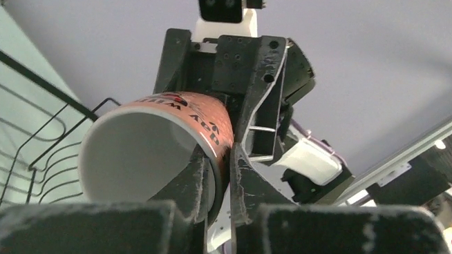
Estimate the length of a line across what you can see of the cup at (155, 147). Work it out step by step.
Actual span ≈ 6.3 cm
Edge pixels: (82, 143), (226, 152)
Apparent span = √((226 - 82)² + (152 - 143)²) = 144 px
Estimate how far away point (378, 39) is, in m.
0.78
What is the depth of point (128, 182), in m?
0.16
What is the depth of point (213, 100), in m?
0.19
